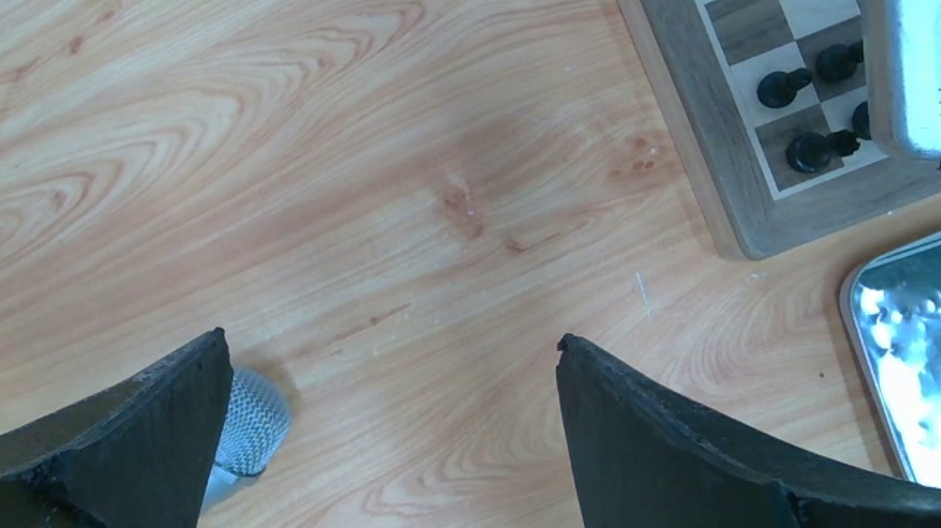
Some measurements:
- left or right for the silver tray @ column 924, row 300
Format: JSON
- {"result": "right"}
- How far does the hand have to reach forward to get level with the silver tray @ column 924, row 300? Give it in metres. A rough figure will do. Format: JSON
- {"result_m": 0.09}
